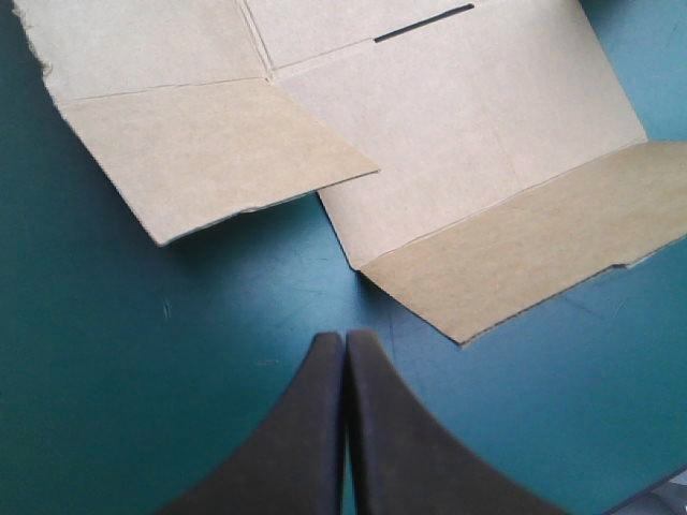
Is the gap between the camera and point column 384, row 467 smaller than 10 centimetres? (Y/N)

Y.

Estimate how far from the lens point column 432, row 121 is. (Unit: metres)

Looks like 0.280 metres.

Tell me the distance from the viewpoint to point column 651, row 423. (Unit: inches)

Around 10.5 inches.

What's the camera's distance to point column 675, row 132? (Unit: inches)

11.8 inches, roughly.

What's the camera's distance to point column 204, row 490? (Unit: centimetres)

It's 6.3 centimetres away.

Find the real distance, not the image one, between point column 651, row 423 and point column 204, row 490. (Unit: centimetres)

Estimated: 27.4 centimetres.

